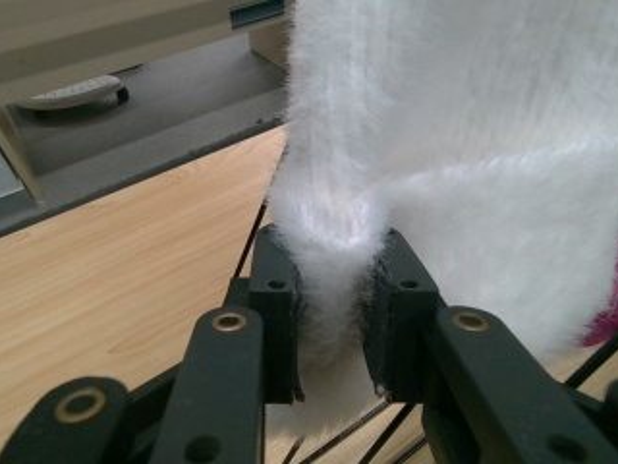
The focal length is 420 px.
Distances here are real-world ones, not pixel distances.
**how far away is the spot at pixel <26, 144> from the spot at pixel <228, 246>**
approx 156.4 cm

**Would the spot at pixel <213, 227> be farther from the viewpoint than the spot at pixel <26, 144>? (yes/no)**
No.

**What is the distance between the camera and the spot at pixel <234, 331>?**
I'd say 6.8 cm.

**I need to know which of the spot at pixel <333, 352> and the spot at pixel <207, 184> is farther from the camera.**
That's the spot at pixel <207, 184>.

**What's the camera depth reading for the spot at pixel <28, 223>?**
The depth is 123.3 cm.

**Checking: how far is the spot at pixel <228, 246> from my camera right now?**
Around 37.8 cm.

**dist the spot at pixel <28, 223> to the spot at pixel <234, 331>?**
approx 144.6 cm

